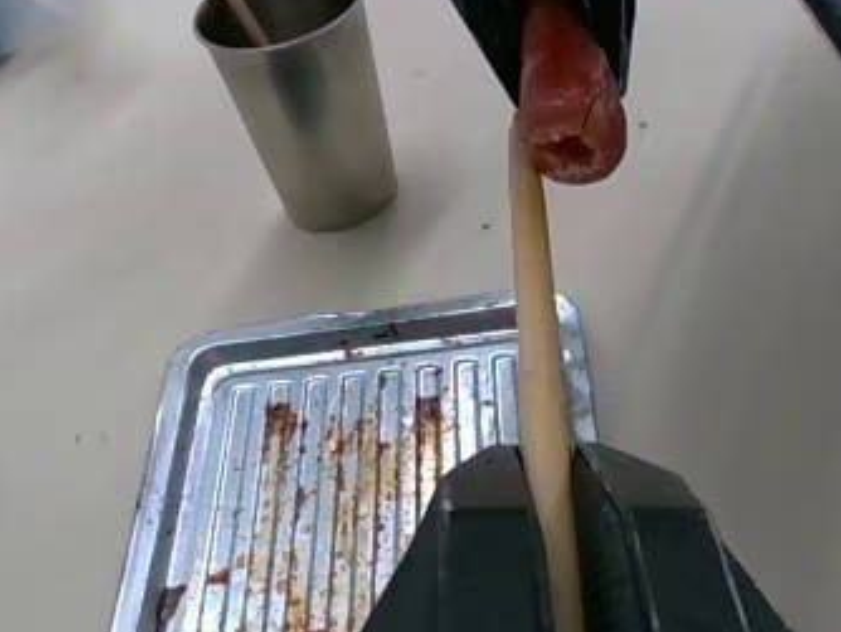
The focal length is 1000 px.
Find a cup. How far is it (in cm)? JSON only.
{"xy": [298, 91], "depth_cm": 33.7}
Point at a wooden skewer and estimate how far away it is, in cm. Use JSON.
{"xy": [537, 348], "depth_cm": 11.0}
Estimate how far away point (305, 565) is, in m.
0.281
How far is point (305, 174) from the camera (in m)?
0.366
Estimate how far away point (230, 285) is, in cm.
37.8
